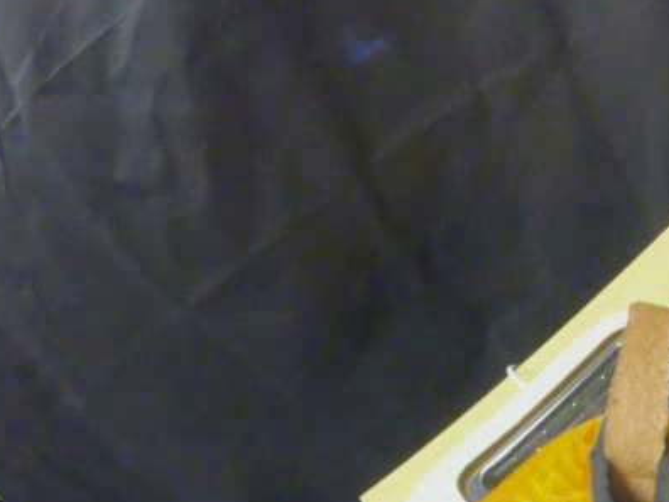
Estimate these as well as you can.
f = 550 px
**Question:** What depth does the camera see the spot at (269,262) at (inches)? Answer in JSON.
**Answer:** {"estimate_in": 28.1}

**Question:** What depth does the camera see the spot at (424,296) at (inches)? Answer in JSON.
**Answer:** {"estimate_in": 29.4}

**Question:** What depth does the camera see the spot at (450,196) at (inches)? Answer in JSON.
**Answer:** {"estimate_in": 27.9}

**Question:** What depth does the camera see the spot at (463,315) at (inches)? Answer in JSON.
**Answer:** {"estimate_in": 29.8}

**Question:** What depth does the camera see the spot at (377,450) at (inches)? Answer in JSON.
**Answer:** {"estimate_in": 31.9}

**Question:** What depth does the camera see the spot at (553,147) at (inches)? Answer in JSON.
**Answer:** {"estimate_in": 27.2}

